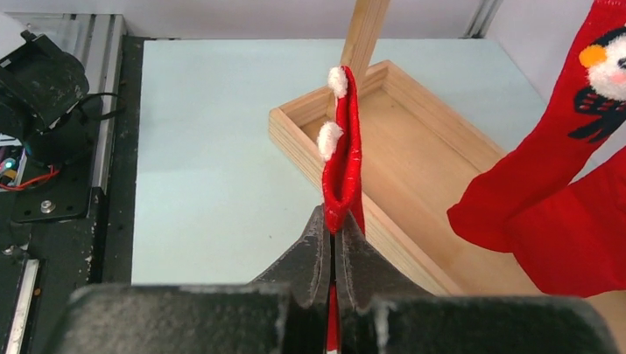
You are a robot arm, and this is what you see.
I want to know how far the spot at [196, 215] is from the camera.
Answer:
Approximately 46.3 cm
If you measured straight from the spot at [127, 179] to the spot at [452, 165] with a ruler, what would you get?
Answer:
Approximately 44.6 cm
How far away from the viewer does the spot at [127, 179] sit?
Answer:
Approximately 48.9 cm
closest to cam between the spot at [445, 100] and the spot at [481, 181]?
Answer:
The spot at [481, 181]
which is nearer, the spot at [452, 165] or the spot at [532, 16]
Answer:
The spot at [452, 165]
